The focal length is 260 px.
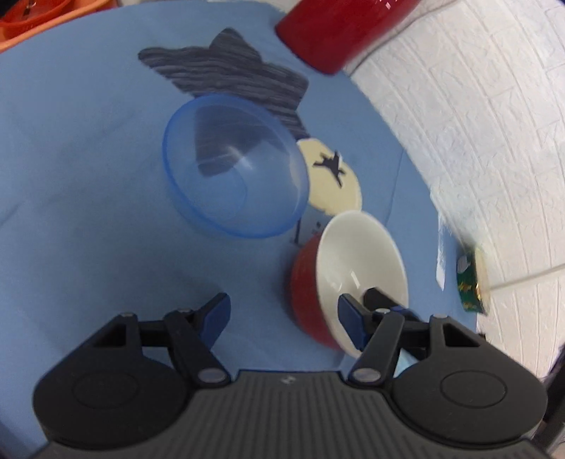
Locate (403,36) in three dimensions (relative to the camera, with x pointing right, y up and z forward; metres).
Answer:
(0.198, 0.351, 0.338)

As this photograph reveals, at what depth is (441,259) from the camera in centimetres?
44.4

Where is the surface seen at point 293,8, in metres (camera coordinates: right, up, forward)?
(0.003, 0.356, 0.301)

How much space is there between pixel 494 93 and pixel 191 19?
499 millimetres

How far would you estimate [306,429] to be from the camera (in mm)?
42

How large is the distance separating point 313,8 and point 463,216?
52.0 cm

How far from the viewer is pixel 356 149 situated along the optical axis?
0.34m

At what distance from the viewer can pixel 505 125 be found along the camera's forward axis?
1.121ft

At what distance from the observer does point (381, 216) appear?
0.33 metres

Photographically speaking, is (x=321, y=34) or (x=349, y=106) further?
(x=349, y=106)

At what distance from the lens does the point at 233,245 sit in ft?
0.60

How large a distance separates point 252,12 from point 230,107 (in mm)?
309

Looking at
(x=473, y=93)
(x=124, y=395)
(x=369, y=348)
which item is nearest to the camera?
(x=124, y=395)

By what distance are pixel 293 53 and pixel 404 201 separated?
29.0 centimetres

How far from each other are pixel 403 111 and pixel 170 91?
42.6cm

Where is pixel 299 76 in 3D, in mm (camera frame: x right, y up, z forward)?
(11, 218, 317)

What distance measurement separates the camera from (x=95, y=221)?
12.5 cm

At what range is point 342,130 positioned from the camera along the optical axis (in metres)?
0.34

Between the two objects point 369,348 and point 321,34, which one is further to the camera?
point 321,34

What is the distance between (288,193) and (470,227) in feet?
1.78

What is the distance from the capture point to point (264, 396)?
52 millimetres

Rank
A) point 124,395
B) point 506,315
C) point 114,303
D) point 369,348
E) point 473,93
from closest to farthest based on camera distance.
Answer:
1. point 124,395
2. point 369,348
3. point 114,303
4. point 473,93
5. point 506,315

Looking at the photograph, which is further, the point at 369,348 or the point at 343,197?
the point at 343,197
